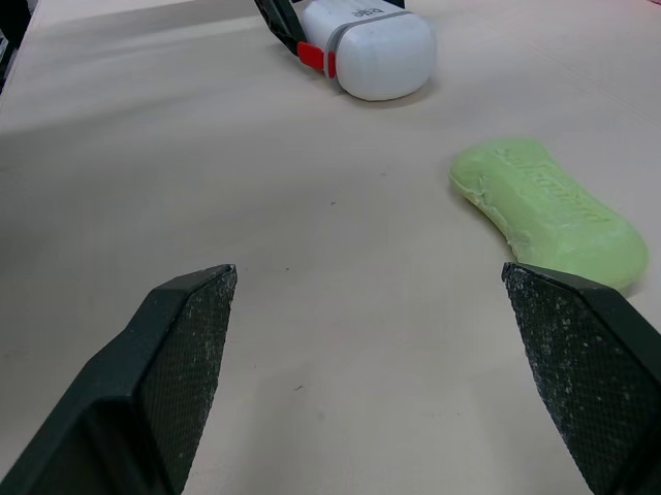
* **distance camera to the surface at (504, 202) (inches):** 6.6
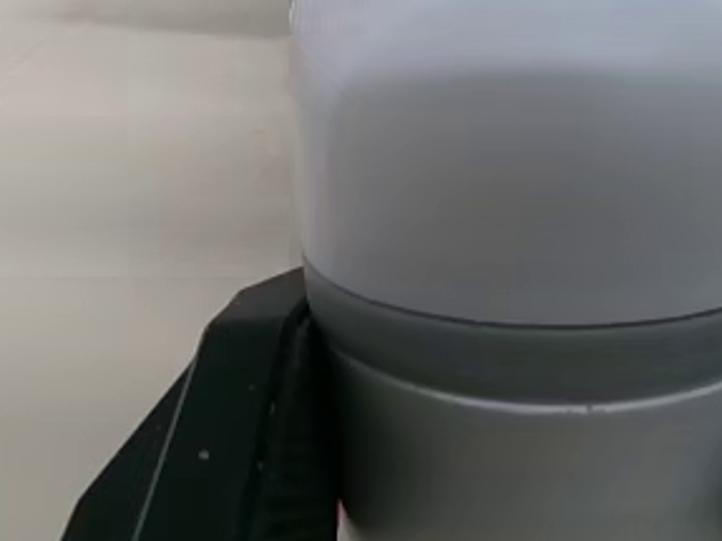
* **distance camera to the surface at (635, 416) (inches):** 2.8
